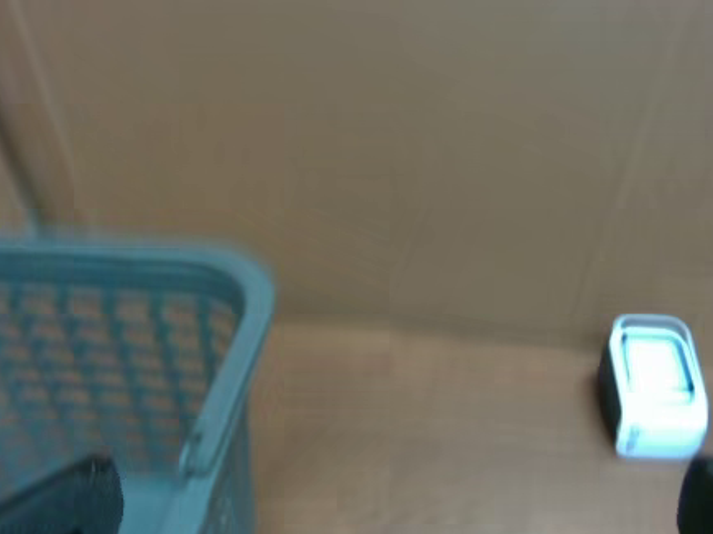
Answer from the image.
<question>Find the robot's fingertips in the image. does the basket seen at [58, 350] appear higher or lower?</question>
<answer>higher</answer>
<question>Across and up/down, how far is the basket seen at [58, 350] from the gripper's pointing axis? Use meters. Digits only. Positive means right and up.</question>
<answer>(-0.256, -0.144)</answer>
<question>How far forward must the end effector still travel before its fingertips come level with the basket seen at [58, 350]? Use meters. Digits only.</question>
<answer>0.275</answer>
